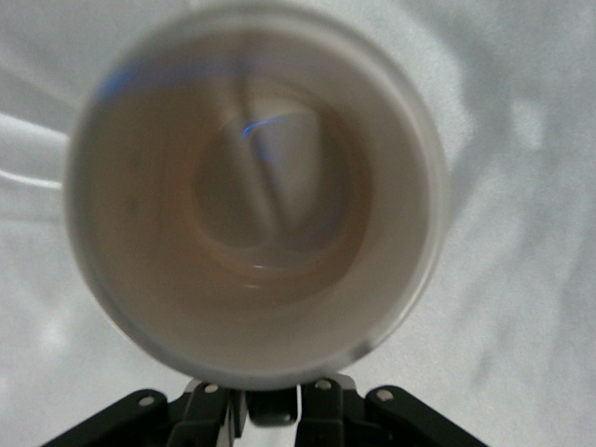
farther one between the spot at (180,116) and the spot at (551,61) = the spot at (551,61)
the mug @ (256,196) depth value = 151 mm
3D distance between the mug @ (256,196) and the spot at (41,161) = 104 mm
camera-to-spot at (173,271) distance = 123 mm
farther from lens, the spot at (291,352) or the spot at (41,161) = the spot at (41,161)
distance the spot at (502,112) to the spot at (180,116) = 146 mm
